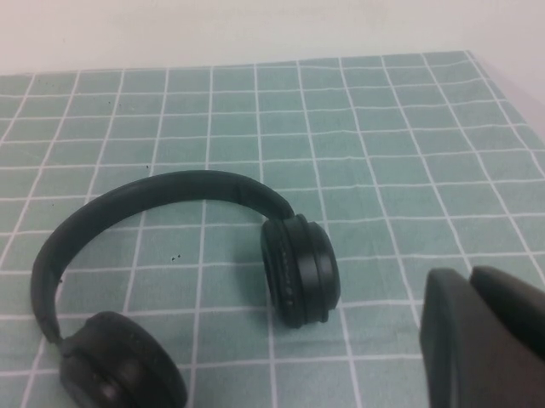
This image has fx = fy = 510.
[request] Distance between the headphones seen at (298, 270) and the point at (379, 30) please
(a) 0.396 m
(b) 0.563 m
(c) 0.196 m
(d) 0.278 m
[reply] a
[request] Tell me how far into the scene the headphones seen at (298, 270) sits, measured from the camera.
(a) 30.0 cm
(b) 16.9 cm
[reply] a
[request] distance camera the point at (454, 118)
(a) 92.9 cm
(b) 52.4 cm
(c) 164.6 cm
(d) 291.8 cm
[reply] b
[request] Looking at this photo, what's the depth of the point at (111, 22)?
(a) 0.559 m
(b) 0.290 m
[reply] a
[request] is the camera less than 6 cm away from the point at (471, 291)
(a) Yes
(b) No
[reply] b
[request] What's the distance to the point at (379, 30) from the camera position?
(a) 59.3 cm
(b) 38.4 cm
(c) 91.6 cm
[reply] a
